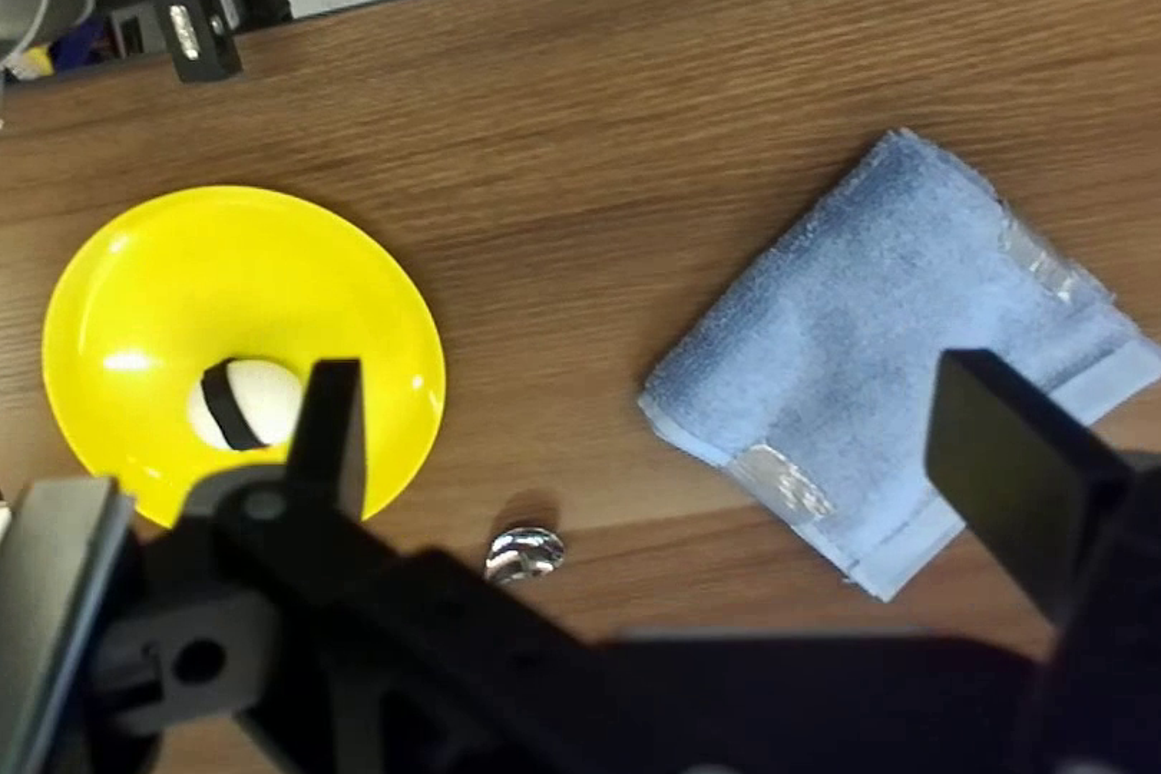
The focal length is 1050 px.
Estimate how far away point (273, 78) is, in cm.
45.9
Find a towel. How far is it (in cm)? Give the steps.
Pixel: (906, 275)
Edge pixels: (770, 506), (1040, 236)
Apparent size = √((1040 - 770)² + (506 - 236)²) = 382 px
Physical size ≈ 17.0 cm
Depth = focal length × physical size / apparent size = 1050 × 17.0 / 382 = 46.7 cm
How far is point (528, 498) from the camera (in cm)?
53.5
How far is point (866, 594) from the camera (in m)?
0.548
